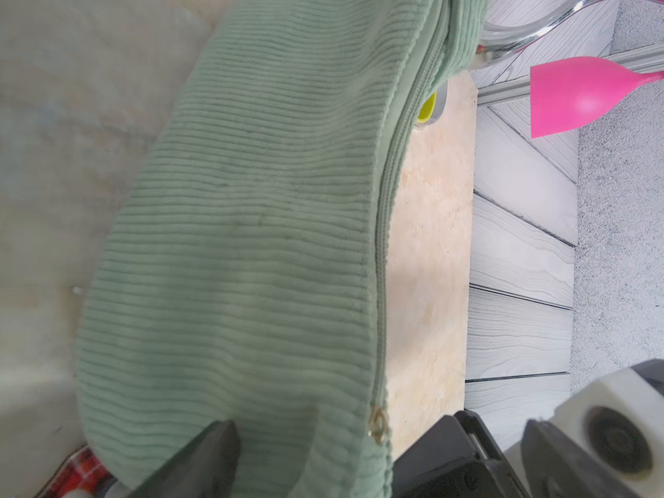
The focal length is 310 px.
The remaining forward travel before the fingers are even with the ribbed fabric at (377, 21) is 0.100 meters.
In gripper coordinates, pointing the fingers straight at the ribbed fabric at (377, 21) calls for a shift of 0.003 meters right and 0.112 meters up.
